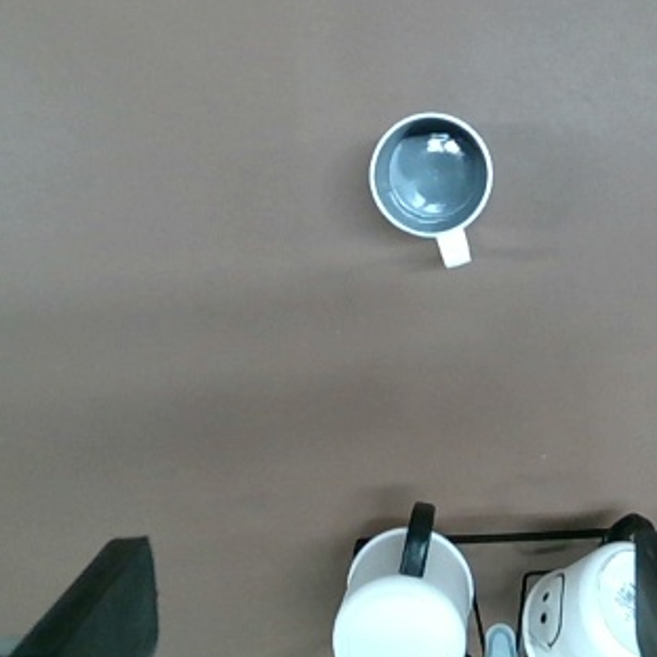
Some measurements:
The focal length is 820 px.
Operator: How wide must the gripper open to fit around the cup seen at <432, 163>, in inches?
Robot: 3.5 inches wide.
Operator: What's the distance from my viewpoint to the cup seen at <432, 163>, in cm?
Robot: The depth is 63.4 centimetres.
